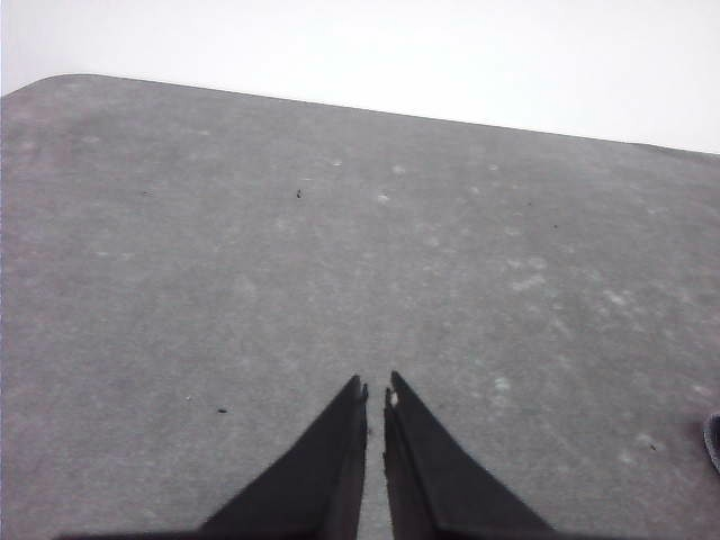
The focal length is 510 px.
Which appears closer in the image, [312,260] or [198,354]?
[198,354]

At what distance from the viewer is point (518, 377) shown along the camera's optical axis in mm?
301

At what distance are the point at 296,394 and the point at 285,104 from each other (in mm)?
511

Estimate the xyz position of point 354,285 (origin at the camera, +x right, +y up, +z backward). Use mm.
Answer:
(-14, -11, -356)

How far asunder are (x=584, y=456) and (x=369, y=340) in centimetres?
13.1

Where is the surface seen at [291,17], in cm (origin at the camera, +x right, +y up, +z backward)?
(-10.4, 31.8, -64.9)

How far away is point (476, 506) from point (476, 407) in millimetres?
211

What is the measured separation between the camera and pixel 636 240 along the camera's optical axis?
1.564 ft

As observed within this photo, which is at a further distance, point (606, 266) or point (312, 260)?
point (606, 266)

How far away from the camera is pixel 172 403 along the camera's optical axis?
25.2cm

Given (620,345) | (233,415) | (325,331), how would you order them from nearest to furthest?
(233,415) → (325,331) → (620,345)

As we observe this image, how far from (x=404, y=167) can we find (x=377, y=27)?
8.90 inches

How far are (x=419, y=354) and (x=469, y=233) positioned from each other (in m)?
0.171

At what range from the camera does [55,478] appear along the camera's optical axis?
21.1 cm

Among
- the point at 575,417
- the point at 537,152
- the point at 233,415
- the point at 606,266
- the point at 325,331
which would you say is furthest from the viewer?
the point at 537,152

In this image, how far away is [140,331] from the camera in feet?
0.953

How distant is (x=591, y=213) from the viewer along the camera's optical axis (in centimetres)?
51.5

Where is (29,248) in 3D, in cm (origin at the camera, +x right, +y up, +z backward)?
(-22.9, 1.4, -34.1)

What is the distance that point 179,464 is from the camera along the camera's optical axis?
225 millimetres

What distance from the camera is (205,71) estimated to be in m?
0.684

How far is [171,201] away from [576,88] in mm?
555

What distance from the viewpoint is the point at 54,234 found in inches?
14.09

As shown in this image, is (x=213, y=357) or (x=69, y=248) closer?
(x=213, y=357)
